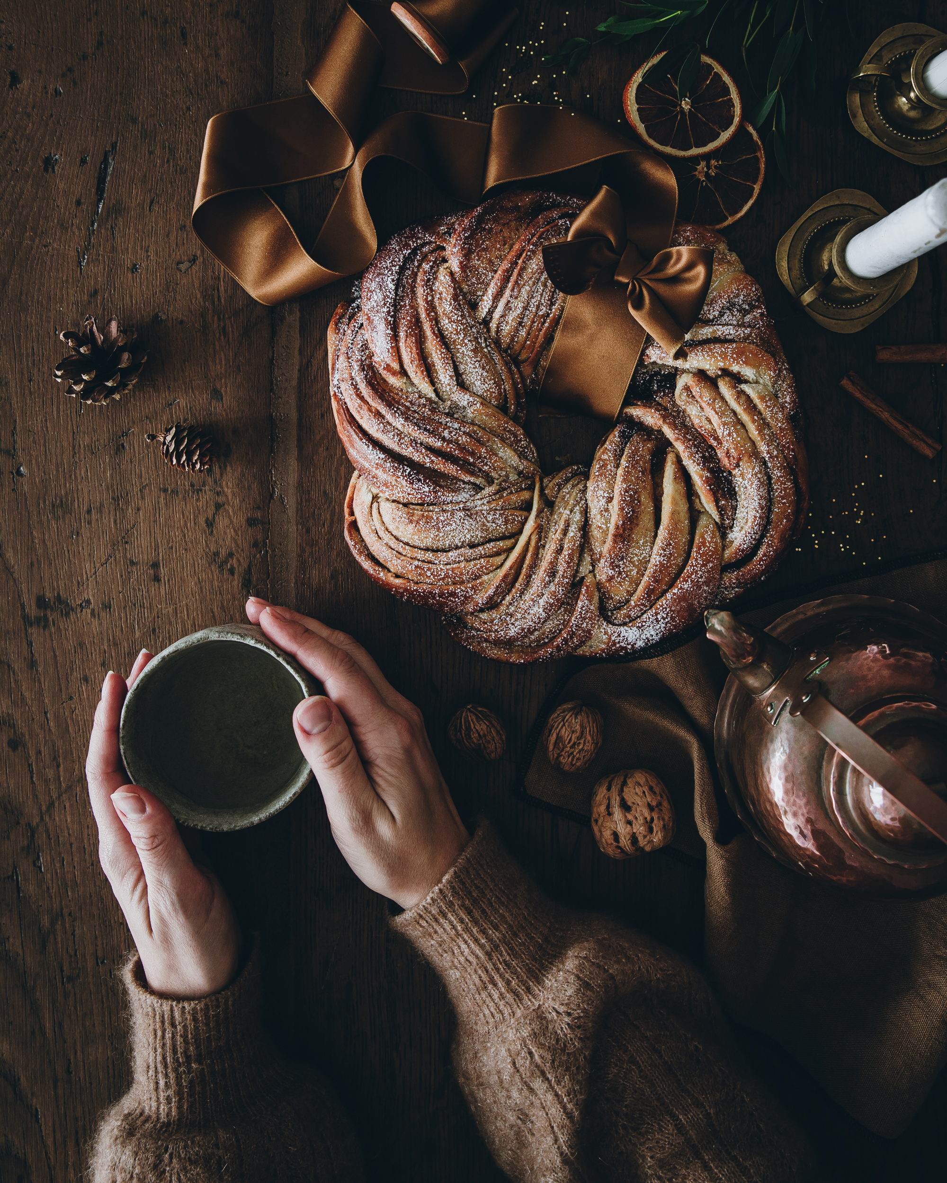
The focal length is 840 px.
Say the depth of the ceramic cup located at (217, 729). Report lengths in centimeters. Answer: I'd estimate 43.4 cm.
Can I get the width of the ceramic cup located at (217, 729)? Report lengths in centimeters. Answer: 10.6 cm or so.
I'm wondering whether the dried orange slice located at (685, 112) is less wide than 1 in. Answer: no
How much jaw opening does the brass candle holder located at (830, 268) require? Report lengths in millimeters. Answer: That'd be about 78 mm.
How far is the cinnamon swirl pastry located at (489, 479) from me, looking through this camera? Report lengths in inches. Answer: Looks like 17.2 in.
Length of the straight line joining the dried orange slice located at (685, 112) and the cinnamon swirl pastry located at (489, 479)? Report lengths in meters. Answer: About 0.239 m, straight-line.
